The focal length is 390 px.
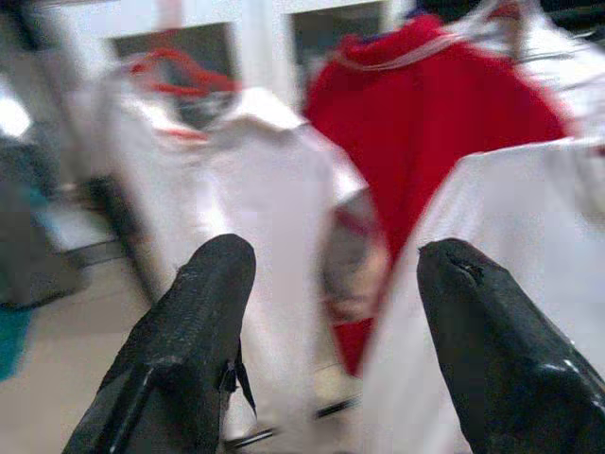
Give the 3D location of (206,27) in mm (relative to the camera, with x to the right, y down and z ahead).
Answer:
(-205, -414, 809)

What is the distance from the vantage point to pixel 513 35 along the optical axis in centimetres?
40.8

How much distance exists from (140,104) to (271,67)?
1.934ft

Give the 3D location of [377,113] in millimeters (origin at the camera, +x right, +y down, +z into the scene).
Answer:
(81, -125, 433)

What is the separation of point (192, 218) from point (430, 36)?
0.963 feet

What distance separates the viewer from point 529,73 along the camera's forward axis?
410 mm

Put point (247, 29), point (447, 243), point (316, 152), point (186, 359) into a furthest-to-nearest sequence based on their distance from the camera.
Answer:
1. point (247, 29)
2. point (316, 152)
3. point (447, 243)
4. point (186, 359)

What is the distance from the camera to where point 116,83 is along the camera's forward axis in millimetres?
368

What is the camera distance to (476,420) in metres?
0.072

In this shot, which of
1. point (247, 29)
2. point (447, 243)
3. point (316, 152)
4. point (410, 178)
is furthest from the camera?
point (247, 29)

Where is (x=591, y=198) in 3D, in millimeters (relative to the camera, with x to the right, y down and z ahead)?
(200, -19, 269)

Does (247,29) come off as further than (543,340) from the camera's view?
Yes

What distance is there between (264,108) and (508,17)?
0.289 meters

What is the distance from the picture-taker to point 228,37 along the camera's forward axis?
0.829 metres

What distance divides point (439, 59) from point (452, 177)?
11.3 centimetres

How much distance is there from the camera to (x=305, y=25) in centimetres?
88.1

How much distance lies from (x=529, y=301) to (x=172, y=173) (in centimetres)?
37.3

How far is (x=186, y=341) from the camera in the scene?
0.062 m

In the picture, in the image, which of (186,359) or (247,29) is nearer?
(186,359)

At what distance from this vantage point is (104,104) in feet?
1.237

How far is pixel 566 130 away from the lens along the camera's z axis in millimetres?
310

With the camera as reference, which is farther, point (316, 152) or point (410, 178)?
point (410, 178)
